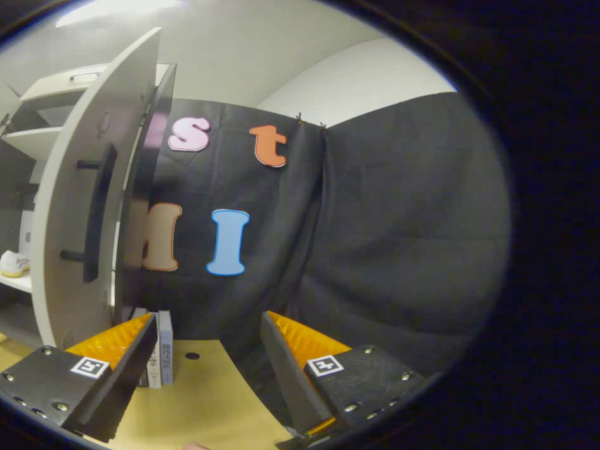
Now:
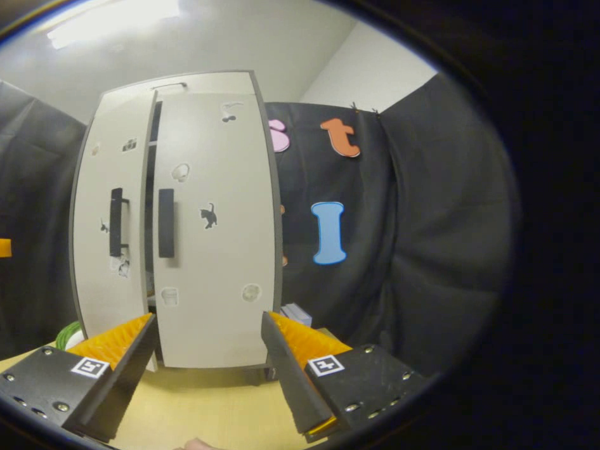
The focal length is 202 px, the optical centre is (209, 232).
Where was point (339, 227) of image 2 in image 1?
[241, 238]
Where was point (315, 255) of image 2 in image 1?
[209, 264]
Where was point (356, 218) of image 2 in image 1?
[262, 231]
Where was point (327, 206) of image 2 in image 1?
[230, 215]
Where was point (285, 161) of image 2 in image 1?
[197, 162]
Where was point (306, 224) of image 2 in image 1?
[203, 229]
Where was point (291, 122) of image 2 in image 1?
[218, 123]
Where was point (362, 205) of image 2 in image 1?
[272, 218]
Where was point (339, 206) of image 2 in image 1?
[244, 216]
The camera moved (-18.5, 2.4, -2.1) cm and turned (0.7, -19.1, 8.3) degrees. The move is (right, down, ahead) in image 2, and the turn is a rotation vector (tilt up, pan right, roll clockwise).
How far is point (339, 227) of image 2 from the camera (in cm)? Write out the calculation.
In image 1: (241, 238)
Lens distortion: too large to triangulate
Estimated depth ≈ 79.9 cm
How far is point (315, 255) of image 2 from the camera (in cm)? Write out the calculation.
In image 1: (209, 264)
Lens distortion: too large to triangulate
Estimated depth ≈ 83.1 cm
